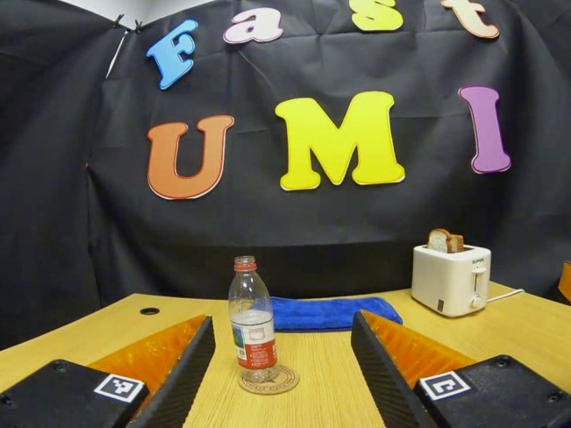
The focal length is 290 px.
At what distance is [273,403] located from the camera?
0.28m

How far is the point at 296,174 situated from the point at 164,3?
1347mm

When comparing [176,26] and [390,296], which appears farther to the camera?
[176,26]

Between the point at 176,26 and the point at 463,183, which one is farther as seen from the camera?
the point at 176,26

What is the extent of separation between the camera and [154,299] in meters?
0.71

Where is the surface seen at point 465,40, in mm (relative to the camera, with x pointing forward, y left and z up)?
(652, -637, 686)

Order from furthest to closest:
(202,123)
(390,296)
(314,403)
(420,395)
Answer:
(202,123)
(390,296)
(314,403)
(420,395)

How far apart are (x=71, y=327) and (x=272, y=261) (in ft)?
1.76

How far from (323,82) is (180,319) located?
0.80 metres

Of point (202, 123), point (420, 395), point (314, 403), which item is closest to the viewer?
point (420, 395)

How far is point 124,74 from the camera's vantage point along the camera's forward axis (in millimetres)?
850

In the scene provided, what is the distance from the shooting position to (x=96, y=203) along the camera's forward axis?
0.79 m

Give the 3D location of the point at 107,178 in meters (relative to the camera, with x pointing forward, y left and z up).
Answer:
(0.794, 0.594, 0.128)

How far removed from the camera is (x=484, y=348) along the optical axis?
319 mm

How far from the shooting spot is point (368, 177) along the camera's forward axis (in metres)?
0.68

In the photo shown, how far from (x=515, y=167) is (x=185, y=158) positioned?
3.293 feet

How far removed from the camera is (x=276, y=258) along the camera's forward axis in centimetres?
70.7

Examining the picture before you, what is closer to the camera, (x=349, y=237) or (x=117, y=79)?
(x=349, y=237)

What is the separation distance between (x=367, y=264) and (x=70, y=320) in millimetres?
938

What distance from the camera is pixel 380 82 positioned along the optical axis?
69.7 cm

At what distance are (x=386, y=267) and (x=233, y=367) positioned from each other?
0.48 meters

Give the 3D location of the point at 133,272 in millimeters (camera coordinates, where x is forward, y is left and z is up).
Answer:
(799, 491, -219)

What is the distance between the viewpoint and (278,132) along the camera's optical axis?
740 millimetres
